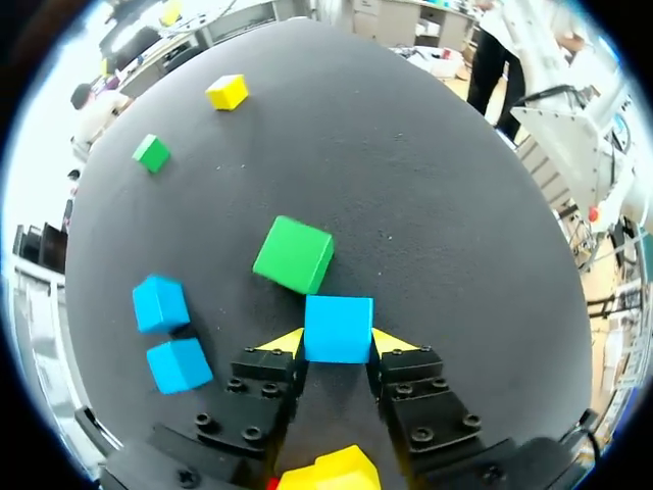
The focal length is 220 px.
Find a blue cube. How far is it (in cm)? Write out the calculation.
Location: (337, 329)
Endpoints: (304, 328), (372, 331)
Span in pixels = √((372 - 304)² + (331 - 328)²) = 68 px
Real span ≈ 3.0 cm
Depth = focal length · real span / span in pixels = 220 · 3.0 / 68 = 9.7 cm
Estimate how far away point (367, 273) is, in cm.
12.7
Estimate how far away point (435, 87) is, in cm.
18.0
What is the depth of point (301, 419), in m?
0.10
